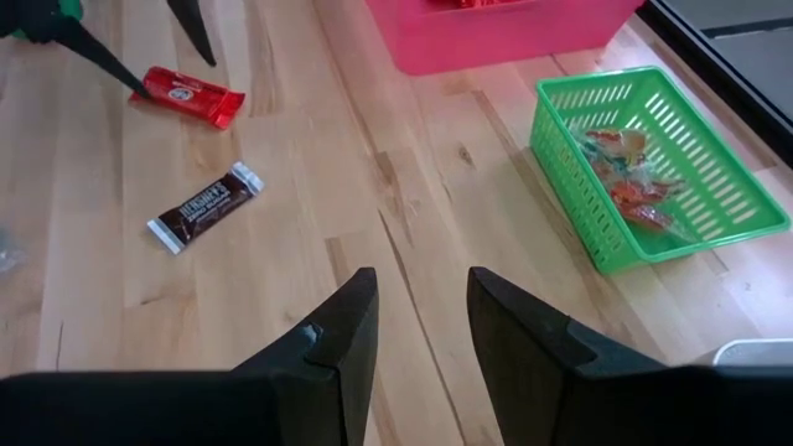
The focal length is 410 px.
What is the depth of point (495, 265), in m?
0.283
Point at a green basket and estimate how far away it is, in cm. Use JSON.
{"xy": [725, 211], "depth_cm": 28.1}
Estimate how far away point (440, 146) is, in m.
0.335
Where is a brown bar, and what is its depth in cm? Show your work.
Position in the image: (182, 222)
Endpoints: (161, 239), (252, 171)
Span in the image = √((252 − 161)² + (239 − 171)²) = 114 px
Real span ≈ 7.7 cm
Depth = focal length × real span / span in the image = 410 × 7.7 / 114 = 27.7 cm
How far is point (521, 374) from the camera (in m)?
0.075
